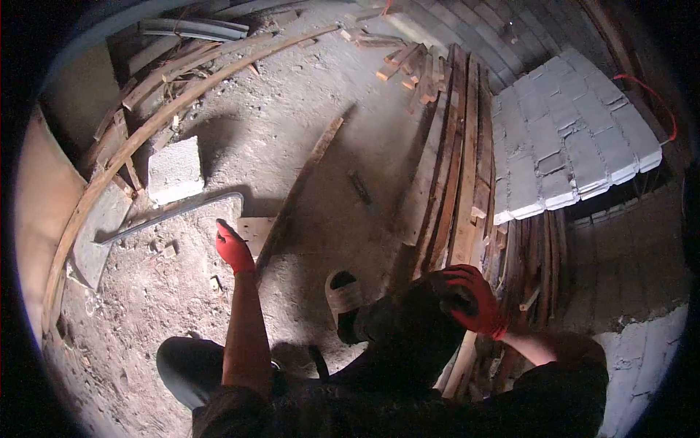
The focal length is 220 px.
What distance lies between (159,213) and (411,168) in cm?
102.4

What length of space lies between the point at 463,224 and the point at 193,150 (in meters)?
1.044

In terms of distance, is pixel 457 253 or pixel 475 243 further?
pixel 475 243

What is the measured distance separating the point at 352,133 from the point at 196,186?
0.681 m

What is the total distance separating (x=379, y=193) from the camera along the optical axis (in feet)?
2.872

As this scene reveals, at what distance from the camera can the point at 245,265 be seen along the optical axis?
0.425 meters

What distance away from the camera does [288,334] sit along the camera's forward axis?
0.632 m

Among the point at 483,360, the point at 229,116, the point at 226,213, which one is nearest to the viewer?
the point at 226,213

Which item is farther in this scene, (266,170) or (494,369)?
(494,369)

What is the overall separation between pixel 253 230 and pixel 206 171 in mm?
279

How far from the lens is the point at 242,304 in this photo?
1.210ft

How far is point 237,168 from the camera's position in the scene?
68.6 cm

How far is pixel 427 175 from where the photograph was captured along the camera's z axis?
98.4 centimetres

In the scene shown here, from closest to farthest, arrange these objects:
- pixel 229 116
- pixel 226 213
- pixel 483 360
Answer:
pixel 226 213 → pixel 229 116 → pixel 483 360

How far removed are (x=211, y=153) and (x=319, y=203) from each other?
17.51 inches

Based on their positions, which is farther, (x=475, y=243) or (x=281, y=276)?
(x=475, y=243)

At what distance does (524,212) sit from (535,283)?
16.81 inches

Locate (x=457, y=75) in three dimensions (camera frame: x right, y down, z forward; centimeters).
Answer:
(81.6, -117.8, 141.3)

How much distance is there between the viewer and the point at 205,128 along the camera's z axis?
645mm

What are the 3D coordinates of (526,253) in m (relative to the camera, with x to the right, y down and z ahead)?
(1.100, 0.221, 1.133)

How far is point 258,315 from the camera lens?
38.3 cm

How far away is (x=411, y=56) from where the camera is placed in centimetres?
123.9

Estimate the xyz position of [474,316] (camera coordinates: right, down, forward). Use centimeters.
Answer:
(18.9, 15.7, 30.1)
